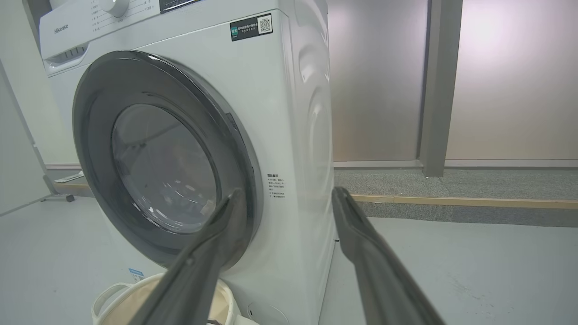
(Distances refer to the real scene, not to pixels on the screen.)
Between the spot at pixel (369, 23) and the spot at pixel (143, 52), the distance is 1.054m.
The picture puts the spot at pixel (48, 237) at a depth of 1.233m.
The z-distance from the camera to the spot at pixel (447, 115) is 1.039m.
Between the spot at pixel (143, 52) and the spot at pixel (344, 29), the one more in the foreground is the spot at pixel (143, 52).
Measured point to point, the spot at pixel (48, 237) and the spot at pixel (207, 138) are 1.608m apart.
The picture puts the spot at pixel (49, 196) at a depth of 1.750m.
